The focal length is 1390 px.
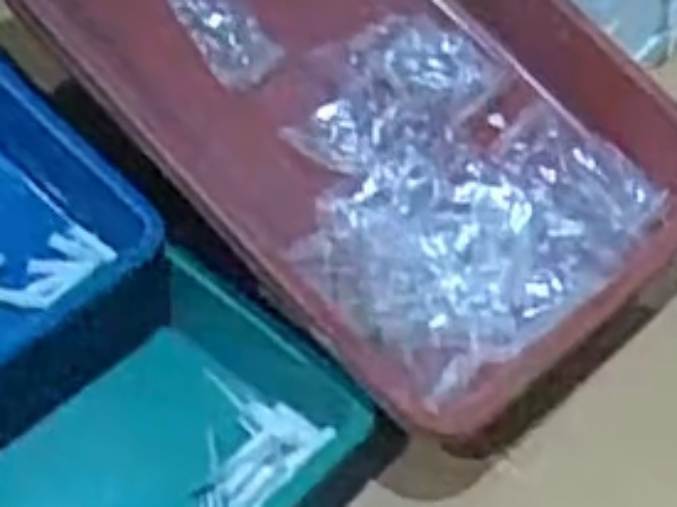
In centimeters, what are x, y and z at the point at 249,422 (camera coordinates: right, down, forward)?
(-4.0, 7.7, 63.4)

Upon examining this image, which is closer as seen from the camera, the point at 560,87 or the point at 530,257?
the point at 530,257

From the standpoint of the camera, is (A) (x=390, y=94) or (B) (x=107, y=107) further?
(A) (x=390, y=94)

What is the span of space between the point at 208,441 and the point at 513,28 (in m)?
0.309

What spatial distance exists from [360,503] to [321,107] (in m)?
0.205

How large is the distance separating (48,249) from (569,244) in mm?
260

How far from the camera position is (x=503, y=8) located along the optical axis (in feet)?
2.577

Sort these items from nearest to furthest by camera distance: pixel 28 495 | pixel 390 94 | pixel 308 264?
1. pixel 28 495
2. pixel 308 264
3. pixel 390 94

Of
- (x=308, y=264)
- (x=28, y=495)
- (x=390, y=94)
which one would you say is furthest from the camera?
(x=390, y=94)

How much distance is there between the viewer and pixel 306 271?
66.0cm

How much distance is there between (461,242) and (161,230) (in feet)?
0.501

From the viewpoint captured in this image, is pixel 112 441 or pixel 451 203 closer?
pixel 112 441

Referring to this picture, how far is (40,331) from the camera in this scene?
25.01 inches

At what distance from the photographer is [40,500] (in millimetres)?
597

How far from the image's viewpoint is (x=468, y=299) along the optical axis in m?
0.681

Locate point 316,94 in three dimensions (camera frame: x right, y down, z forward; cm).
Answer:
(-1.1, -8.4, 74.2)

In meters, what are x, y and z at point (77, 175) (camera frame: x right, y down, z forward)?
(-0.120, -0.036, 0.655)

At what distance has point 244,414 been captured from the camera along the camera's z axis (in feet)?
2.092

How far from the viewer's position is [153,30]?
0.689m

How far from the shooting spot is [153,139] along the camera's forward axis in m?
0.655

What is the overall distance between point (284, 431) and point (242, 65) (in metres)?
0.199

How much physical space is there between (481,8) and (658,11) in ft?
0.412

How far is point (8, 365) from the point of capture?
625 mm
